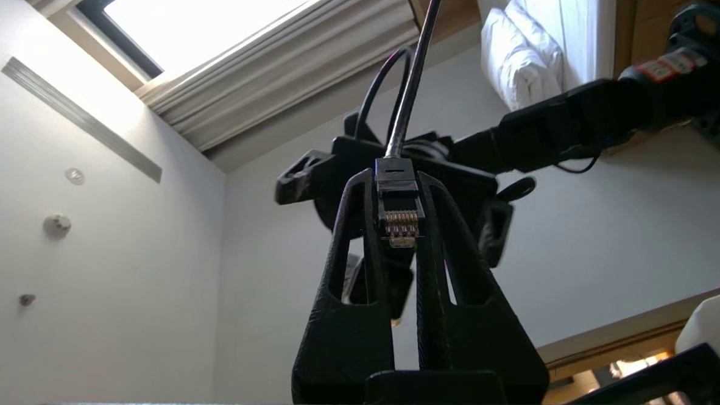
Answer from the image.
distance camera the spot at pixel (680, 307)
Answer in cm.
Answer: Approximately 137.9 centimeters.
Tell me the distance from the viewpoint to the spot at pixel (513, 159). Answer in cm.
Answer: Approximately 46.7 centimeters.
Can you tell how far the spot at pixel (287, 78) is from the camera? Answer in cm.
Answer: Approximately 244.5 centimeters.
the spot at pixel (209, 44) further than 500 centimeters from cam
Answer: No.
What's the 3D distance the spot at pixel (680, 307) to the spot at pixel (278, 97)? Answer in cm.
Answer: Approximately 228.5 centimeters.
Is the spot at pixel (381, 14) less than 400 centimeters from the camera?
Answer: Yes.
